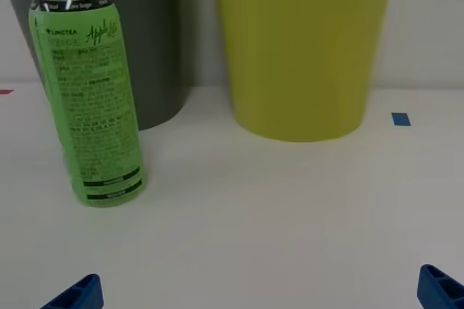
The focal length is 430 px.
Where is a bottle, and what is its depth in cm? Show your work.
Position in the image: (79, 43)
Edges: (43, 77), (126, 61)
Size in the image = sqrt((126 - 43)^2 + (77 - 61)^2) = 85 px
Real size: about 6.1 cm
Depth = focal length * real size / size in the image = 430 * 6.1 / 85 = 30.9 cm
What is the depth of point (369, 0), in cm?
41.0
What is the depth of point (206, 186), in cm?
39.7
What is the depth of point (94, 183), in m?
0.355
